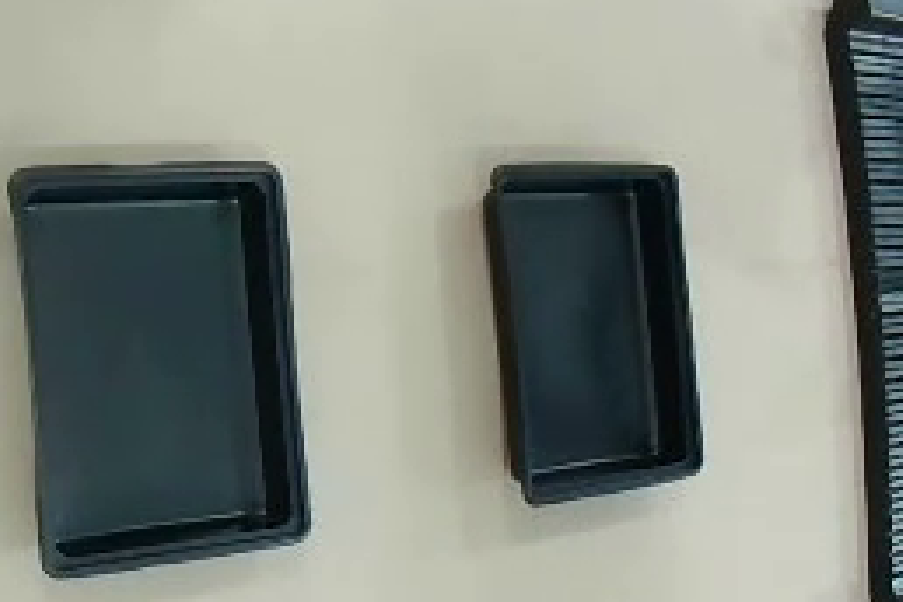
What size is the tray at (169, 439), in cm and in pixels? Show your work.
True span ≈ 18.7 cm
Edges: (144, 170), (176, 557)
Span in pixels = √((176 − 144)² + (557 − 170)²) = 388 px
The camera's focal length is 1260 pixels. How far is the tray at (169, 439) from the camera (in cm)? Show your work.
Depth = focal length × true span / span in pixels = 1260 × 18.7 / 388 = 60.7 cm
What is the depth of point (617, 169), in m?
0.707
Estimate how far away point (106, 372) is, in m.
0.611
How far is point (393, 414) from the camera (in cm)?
68.1
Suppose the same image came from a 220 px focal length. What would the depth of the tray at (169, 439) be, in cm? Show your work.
Depth = focal length × true span / span in pixels = 220 × 18.7 / 388 = 10.6 cm
